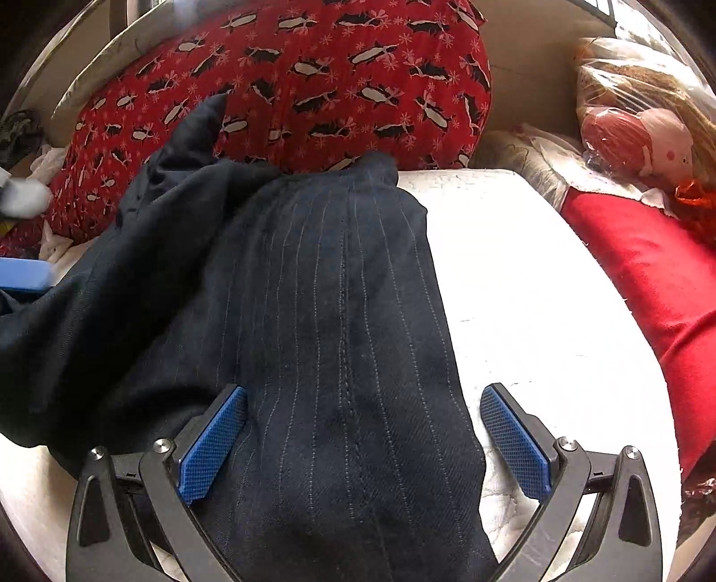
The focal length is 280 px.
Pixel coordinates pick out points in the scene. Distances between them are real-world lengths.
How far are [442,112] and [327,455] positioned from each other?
38.8cm

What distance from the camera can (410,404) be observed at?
90mm

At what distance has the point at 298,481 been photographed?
0.242 ft

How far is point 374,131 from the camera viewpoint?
31.4cm

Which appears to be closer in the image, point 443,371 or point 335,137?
point 443,371

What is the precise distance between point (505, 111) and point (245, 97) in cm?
56.6

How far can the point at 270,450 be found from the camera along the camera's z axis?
8.5 centimetres

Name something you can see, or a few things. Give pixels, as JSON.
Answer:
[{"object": "wrapped doll", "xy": [636, 139]}, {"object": "red pillow", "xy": [645, 269]}, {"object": "white mattress", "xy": [537, 291]}]

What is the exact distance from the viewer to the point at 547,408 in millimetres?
113

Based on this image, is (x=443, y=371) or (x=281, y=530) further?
(x=443, y=371)

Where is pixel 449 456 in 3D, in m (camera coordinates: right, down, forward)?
(0.028, 0.049, 0.075)

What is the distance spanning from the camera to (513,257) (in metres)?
0.181

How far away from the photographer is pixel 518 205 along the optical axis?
0.748ft

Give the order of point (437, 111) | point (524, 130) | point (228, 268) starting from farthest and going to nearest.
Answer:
point (524, 130) > point (437, 111) > point (228, 268)

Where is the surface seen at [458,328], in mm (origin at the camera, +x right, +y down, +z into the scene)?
(55, 14, 147)

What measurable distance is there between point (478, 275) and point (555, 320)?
0.061 m

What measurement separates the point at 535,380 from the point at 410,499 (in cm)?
9.9

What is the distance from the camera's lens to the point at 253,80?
25.0 centimetres
